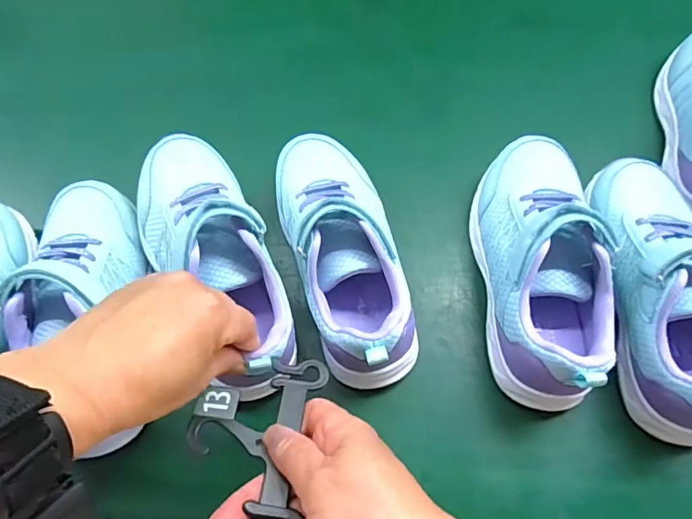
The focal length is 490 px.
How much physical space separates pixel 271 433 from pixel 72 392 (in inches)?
3.98

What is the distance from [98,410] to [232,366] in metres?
0.091

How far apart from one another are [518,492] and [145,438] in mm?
271

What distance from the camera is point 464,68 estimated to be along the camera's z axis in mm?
525

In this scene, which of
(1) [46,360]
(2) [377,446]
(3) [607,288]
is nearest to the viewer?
(1) [46,360]

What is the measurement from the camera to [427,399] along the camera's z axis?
364mm

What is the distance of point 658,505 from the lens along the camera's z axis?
1.090 feet

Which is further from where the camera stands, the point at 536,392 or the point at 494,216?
the point at 494,216

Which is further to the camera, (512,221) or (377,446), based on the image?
(512,221)

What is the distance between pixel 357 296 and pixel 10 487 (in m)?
0.245

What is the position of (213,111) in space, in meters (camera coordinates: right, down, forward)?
(-0.141, -0.158, 0.529)

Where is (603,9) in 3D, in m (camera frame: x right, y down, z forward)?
(0.280, -0.271, 0.536)

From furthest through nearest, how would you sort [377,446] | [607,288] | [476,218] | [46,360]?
[476,218]
[607,288]
[377,446]
[46,360]

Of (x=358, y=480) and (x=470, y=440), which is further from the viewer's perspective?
(x=470, y=440)

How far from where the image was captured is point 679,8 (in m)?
0.543

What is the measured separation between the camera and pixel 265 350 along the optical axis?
305 mm

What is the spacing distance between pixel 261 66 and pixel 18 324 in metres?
0.358

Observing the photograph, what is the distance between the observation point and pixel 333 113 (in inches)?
19.84

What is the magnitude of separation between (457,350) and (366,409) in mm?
82

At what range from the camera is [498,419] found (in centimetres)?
35.6

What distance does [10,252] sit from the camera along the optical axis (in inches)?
15.30

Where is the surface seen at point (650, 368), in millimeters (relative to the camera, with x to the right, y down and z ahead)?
(200, 72, 324)

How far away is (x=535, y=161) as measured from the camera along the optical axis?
1.278 feet
